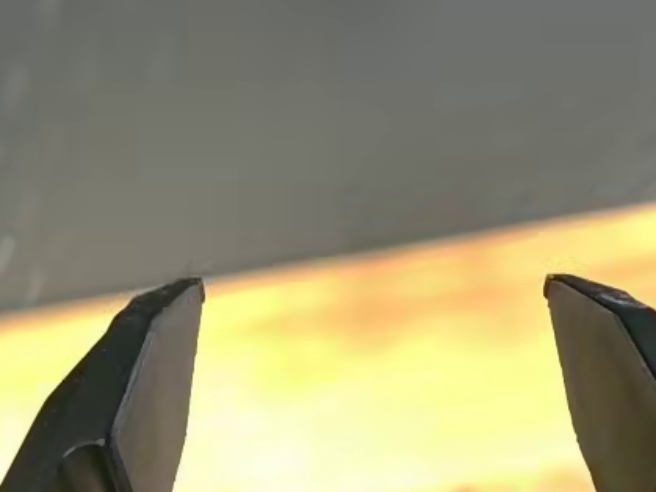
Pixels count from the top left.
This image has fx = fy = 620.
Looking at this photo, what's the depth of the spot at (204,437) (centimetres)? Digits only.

22.7

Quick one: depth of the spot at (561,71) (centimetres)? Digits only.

20.6

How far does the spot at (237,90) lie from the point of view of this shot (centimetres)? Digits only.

20.3

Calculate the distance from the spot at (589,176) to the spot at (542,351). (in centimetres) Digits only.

7.3

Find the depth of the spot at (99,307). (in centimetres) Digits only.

27.3

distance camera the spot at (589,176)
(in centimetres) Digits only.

24.3

